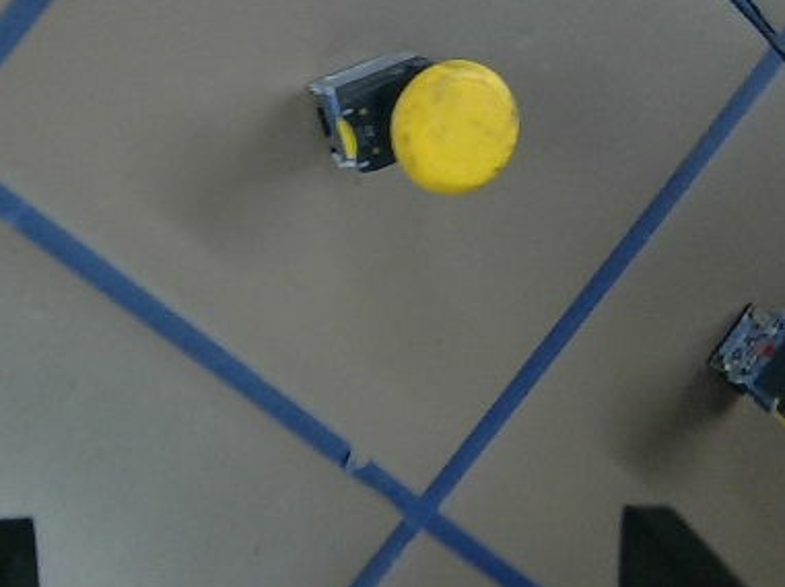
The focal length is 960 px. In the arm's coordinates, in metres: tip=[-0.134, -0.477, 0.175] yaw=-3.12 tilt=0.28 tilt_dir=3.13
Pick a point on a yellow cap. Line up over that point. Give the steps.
Yellow cap: pixel (456, 114)
Where the gripper would land: (144, 297)
Error right in the picture ≈ 0.081 m
Error up in the picture ≈ 0.063 m
Picture right, in the arm's axes = (cos(yaw), sin(yaw)) = (cos(-3.12), sin(-3.12)) = (-1.000, -0.022)
Picture up, in the arm's axes = (-sin(yaw), cos(yaw)) = (0.022, -1.000)
Move = error right · picture right + error up · picture up = 0.081 · (-1.000, -0.022) + 0.063 · (0.022, -1.000) = (-0.080, -0.065) m
New position = tip + move = (-0.134, -0.477) + (-0.080, -0.065) = (-0.214, -0.542) m
Distance to move = √((-0.080)² + (-0.065)²) = 0.103 m
Lined up to begin with (within 0.02 m)? 0.103 ≥ 0.02, so no
